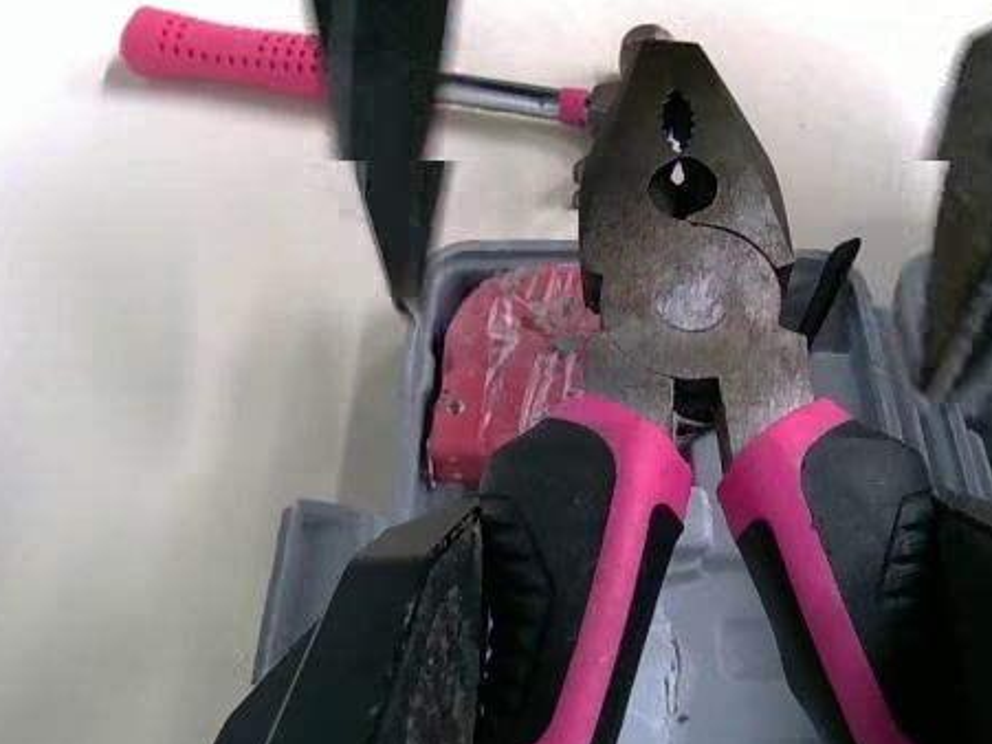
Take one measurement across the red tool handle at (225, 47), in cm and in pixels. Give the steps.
Actual size ~ 1.8 cm
Opposite edges: (221, 81), (228, 26)
Size in the image = sqrt((228 - 221)**2 + (81 - 26)**2) = 55 px
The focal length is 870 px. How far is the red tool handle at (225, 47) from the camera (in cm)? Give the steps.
Distance = focal length * actual size / size in the image = 870 * 1.8 / 55 = 28.5 cm
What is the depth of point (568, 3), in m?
0.310
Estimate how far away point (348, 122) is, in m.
0.104
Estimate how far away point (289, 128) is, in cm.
26.9
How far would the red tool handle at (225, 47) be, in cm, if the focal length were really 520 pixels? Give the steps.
Distance = focal length * actual size / size in the image = 520 * 1.8 / 55 = 17.0 cm
